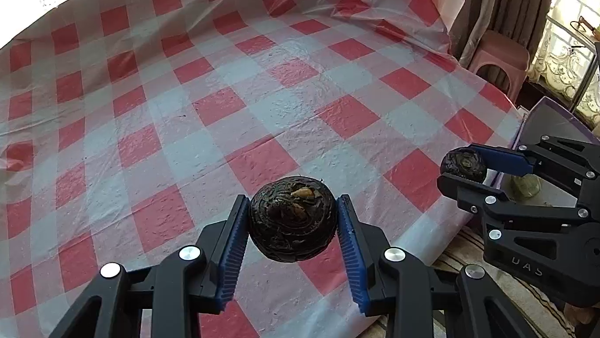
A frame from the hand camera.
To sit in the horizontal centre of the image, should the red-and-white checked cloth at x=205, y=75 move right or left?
right
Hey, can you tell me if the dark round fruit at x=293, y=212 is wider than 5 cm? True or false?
false
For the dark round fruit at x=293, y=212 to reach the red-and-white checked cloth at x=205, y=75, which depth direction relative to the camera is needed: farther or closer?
farther
